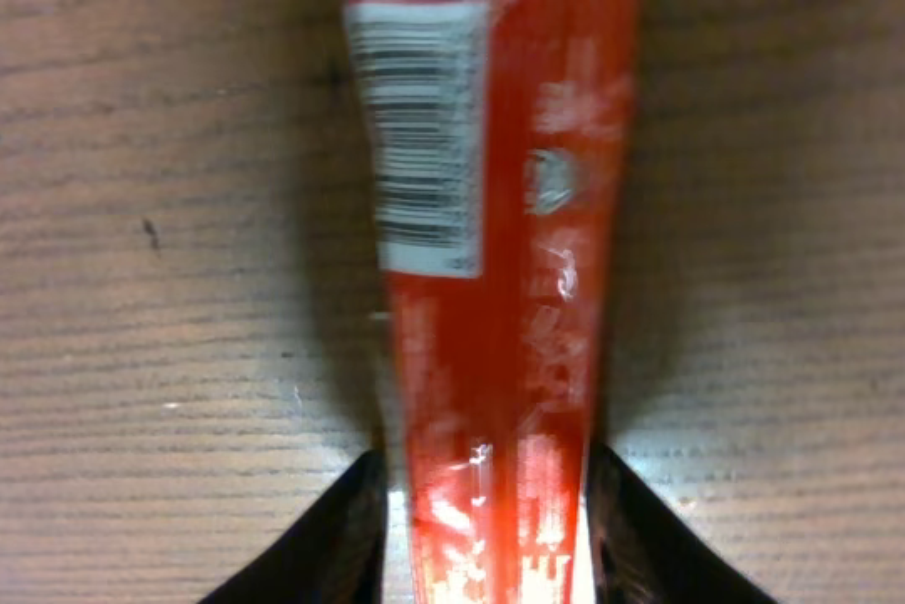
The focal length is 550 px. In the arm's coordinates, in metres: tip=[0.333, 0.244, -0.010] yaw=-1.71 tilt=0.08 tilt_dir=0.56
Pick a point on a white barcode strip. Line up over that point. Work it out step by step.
White barcode strip: pixel (418, 42)
Spot straight below the gripper: (476, 499)
Gap right in the picture ≈ -0.008 m
Gap up in the picture ≈ 0.072 m
Picture right, in the arm's axes = (cos(yaw), sin(yaw)) = (cos(-1.71), sin(-1.71)) = (-0.139, -0.990)
Picture up, in the arm's axes = (-sin(yaw), cos(yaw)) = (0.990, -0.139)
Move = gap right × picture right + gap up × picture up = -0.008 × (-0.139, -0.990) + 0.072 × (0.990, -0.139) = (0.072, -0.002) m
Goal = tip + move = (0.333, 0.244) + (0.072, -0.002) = (0.405, 0.242) m
Distance to move = √(0.072² + (-0.002)²) = 0.072 m
Lined up before moving (within 0.02 m)? 0.072 ≥ 0.02, so no
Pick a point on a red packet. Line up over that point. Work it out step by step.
Red packet: pixel (495, 78)
Spot straight below the gripper: (476, 499)
Gap right in the picture ≈ 0.002 m
Gap up in the picture ≈ 0.068 m
Picture right, in the arm's axes = (cos(yaw), sin(yaw)) = (cos(-1.71), sin(-1.71)) = (-0.139, -0.990)
Picture up, in the arm's axes = (-sin(yaw), cos(yaw)) = (0.990, -0.139)
Move = gap right × picture right + gap up × picture up = 0.002 × (-0.139, -0.990) + 0.068 × (0.990, -0.139) = (0.067, -0.011) m
Goal = tip + move = (0.333, 0.244) + (0.067, -0.011) = (0.400, 0.233) m
Distance to move = √(0.067² + (-0.011)²) = 0.068 m
Lined up before moving (within 0.02 m)? 0.068 ≥ 0.02, so no
